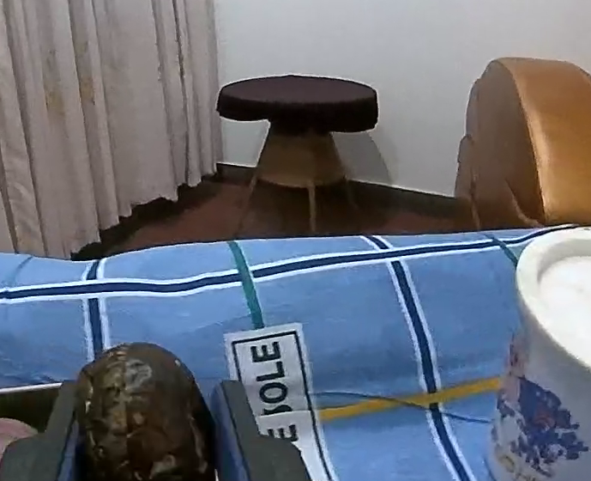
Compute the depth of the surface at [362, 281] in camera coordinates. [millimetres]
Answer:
267 mm
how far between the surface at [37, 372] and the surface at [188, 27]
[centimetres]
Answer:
214.7 cm
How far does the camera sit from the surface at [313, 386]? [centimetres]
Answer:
24.4 cm
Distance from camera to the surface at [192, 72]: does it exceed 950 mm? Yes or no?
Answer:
yes
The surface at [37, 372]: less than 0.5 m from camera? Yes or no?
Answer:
yes
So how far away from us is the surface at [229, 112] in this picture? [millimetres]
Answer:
1875 mm
